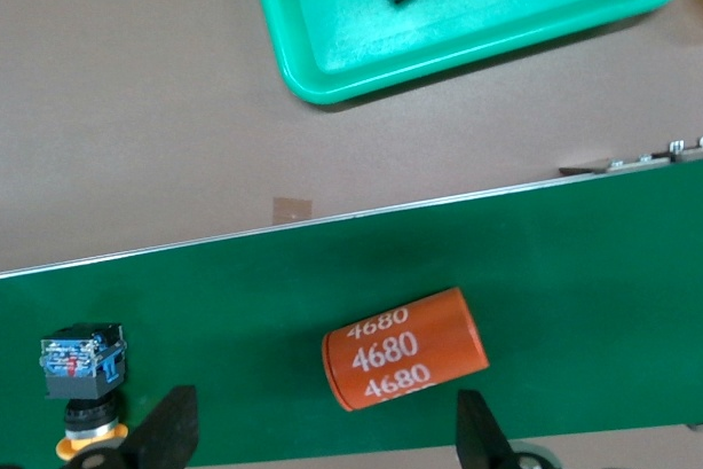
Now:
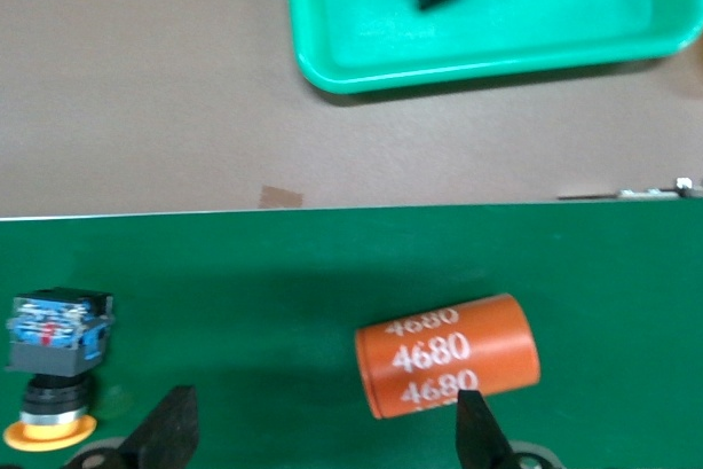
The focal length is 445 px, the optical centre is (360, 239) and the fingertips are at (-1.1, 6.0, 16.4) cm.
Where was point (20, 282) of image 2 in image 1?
[47, 323]
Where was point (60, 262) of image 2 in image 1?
[78, 300]
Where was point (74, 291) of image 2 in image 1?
[89, 326]
